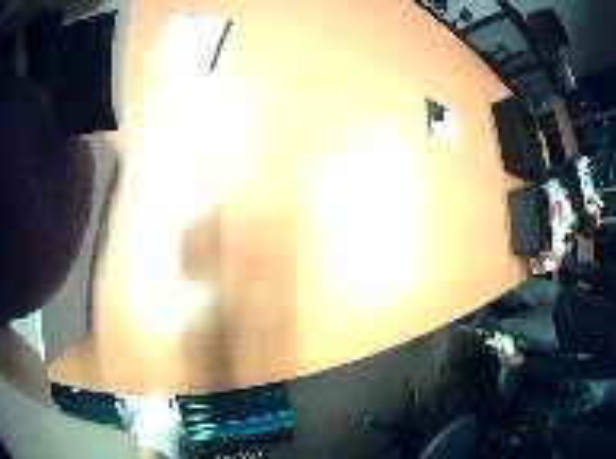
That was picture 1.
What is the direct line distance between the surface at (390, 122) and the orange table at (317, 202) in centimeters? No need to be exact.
33
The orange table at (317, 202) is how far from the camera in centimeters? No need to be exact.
50
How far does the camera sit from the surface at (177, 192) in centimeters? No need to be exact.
41
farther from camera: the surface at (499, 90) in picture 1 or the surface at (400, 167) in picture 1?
surface at (499, 90) in picture 1
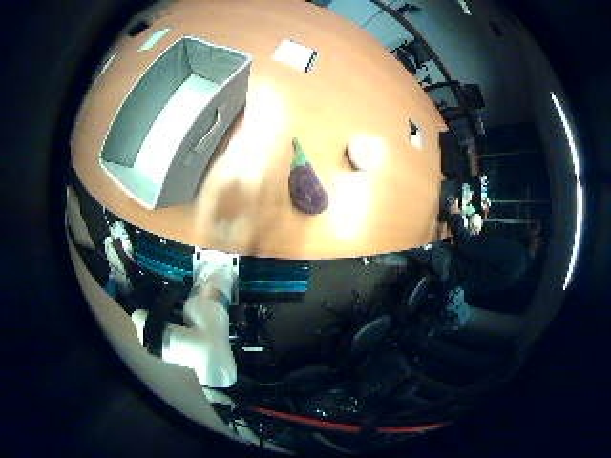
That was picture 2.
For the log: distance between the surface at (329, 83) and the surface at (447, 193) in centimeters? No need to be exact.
113
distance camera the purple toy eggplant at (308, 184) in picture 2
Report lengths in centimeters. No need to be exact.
34
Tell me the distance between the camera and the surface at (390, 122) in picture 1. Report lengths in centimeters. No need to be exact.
60
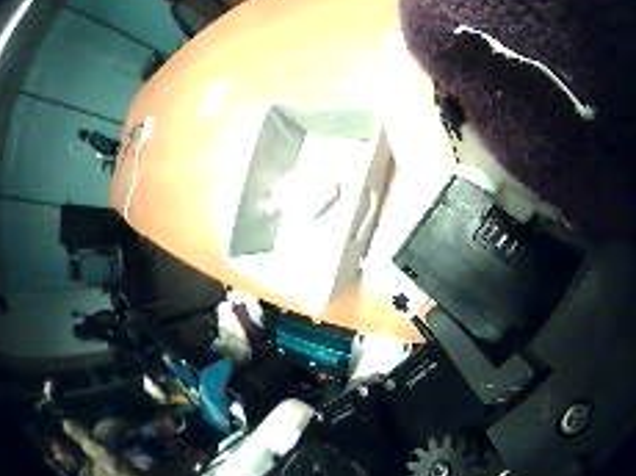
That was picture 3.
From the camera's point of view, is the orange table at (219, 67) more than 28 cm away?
yes
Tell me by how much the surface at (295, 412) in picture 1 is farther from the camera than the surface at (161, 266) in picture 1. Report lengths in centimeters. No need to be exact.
74
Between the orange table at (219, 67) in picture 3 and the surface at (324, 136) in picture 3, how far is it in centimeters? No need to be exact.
74
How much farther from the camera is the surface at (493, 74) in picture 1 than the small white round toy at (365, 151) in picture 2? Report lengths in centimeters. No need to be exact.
52
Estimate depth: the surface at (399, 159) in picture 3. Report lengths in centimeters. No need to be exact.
40
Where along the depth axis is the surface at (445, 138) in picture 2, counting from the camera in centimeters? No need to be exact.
92
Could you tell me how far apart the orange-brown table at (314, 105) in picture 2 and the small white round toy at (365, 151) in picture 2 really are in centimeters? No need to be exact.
23
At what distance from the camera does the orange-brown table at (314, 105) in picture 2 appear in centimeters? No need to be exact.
43
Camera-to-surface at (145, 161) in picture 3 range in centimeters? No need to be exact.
103
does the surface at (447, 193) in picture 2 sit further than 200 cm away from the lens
no
